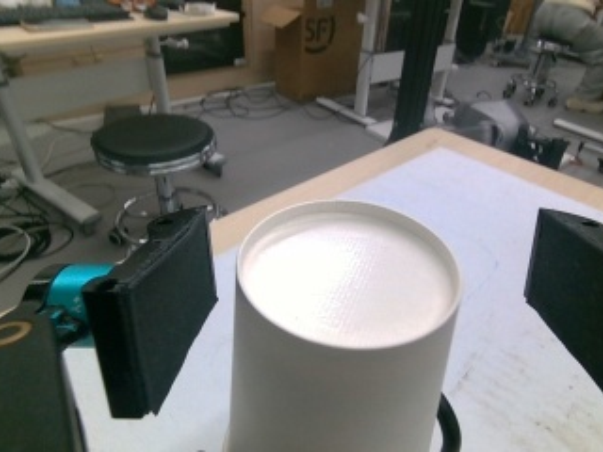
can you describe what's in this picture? two black gripper fingers sit either side of an upside-down white cup on a white-topped table, with a round black stool, a cardboard box and loose cables in the room behind.
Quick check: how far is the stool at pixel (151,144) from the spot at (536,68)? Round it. 3.1 m
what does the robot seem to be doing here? it looks like the gripper is lined up around an upside-down white cup, maybe to grasp it.
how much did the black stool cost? can't tell from a photo
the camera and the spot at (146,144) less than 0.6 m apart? no
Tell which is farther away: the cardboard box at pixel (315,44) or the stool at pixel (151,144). the cardboard box
